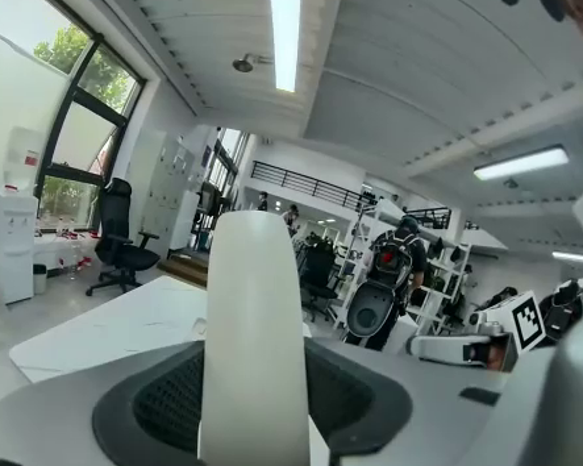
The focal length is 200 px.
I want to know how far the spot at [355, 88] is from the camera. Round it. It's roughly 1.98 metres from the lens.
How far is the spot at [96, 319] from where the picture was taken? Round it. Estimated at 0.33 metres.
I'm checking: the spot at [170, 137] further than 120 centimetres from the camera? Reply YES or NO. YES.
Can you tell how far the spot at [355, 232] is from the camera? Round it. Estimated at 3.40 metres.
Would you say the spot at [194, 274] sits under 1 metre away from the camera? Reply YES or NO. NO.
